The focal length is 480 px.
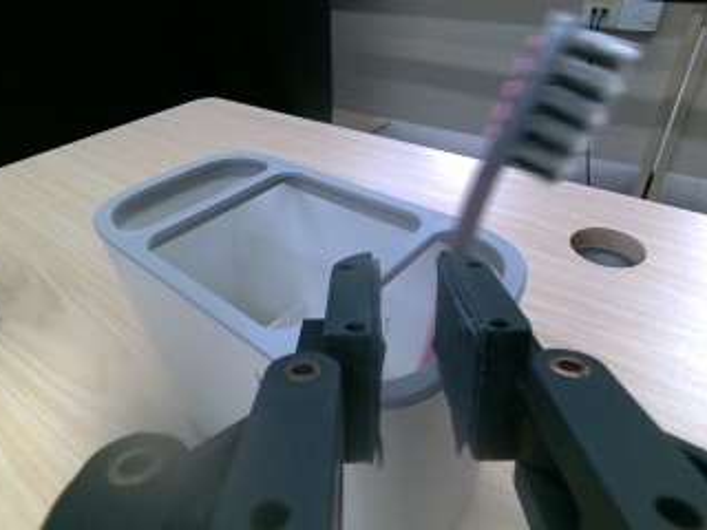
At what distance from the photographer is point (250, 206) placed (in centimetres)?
19.9

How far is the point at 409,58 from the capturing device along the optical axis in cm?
156.1

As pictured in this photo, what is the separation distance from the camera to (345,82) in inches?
69.05

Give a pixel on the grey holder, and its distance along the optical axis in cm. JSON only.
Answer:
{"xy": [261, 255], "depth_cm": 22.5}

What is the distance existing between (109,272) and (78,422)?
131 millimetres

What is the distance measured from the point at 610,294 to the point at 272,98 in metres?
1.263

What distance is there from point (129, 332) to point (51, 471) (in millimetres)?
90

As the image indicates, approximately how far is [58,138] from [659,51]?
1.427 m

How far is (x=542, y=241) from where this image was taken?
345mm

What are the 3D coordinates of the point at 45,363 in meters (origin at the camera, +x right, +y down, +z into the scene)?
(-0.176, 0.056, 0.275)

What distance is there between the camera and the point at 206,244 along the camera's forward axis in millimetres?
190

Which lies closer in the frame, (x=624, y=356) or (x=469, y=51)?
(x=624, y=356)

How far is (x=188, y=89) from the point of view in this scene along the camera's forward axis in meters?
1.250

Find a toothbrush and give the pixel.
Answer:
[515,144]

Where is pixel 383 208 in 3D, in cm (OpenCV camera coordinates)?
(1.1, -2.0, 17.3)

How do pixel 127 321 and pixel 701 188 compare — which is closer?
pixel 127 321

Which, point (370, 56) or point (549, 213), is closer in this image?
point (549, 213)

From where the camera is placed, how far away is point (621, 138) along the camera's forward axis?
1.328 m

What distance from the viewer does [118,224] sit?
0.594 feet
